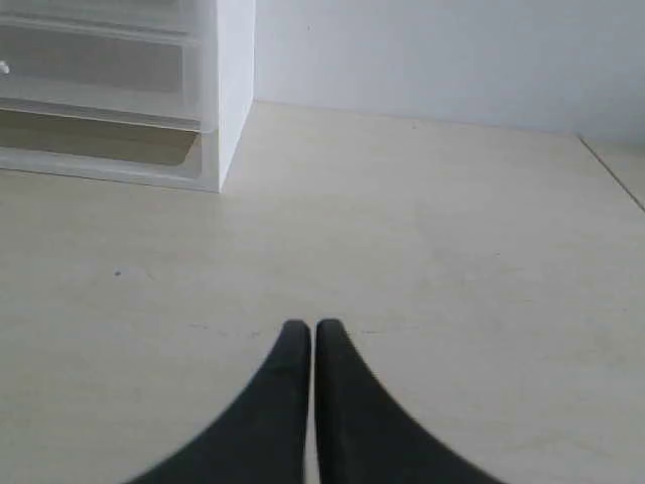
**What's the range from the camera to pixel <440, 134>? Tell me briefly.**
I'd estimate 67.3 centimeters.

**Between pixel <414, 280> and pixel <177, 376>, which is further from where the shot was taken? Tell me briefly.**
It would be pixel <414, 280>.

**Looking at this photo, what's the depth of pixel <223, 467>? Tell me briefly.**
The camera is 6.1 centimeters from pixel <223, 467>.

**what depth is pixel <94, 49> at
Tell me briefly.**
41.2 centimeters, roughly.

